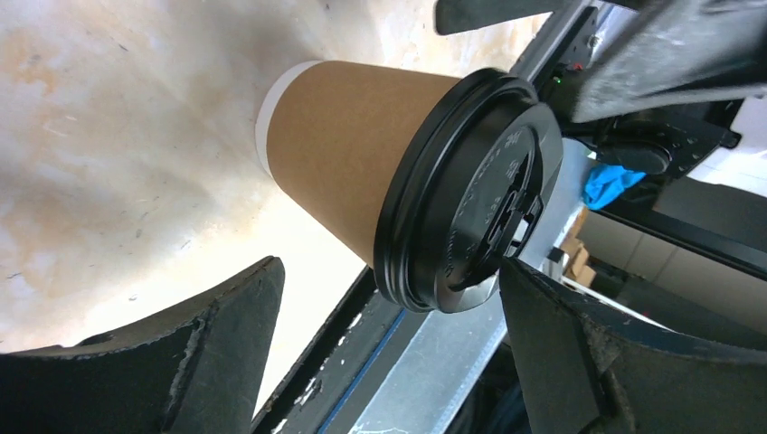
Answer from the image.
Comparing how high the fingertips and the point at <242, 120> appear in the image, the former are lower.
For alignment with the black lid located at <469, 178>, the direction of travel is right.
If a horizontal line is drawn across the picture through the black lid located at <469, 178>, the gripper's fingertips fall below it.
